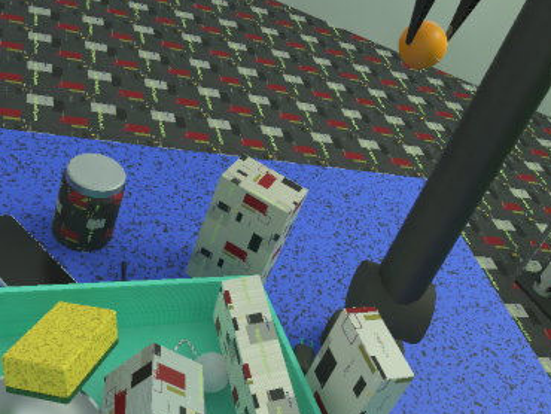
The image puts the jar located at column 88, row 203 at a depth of 86.5cm.
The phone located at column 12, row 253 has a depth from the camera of 87.1cm.
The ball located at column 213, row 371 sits 79.7cm from the camera.
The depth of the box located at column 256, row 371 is 72.0cm.
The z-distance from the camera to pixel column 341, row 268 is 107.0cm.
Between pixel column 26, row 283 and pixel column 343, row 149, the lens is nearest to pixel column 26, row 283.
